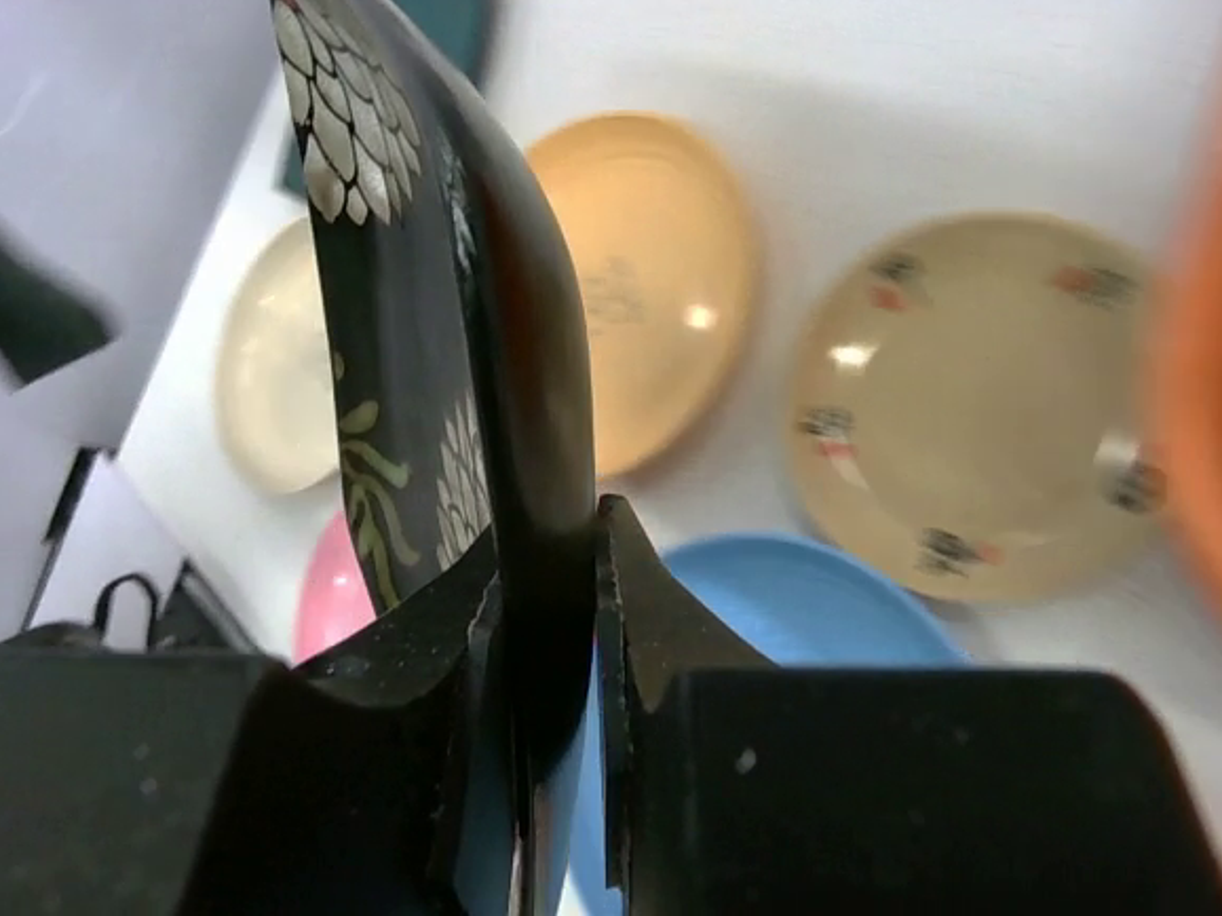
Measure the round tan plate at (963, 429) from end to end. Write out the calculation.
Actual size ≈ 15.1 cm
Edges: (959, 217), (982, 601)
Size in the image = √((982 - 959)² + (601 - 217)²) = 385 px
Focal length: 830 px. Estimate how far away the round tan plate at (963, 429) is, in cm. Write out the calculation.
Depth = focal length · actual size / size in the image = 830 · 15.1 / 385 = 32.6 cm
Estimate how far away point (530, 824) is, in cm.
11.0
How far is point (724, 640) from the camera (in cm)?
8.3
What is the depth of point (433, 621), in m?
0.088
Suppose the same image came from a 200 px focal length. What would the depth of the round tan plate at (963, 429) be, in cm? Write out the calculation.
Depth = focal length · actual size / size in the image = 200 · 15.1 / 385 = 7.8 cm
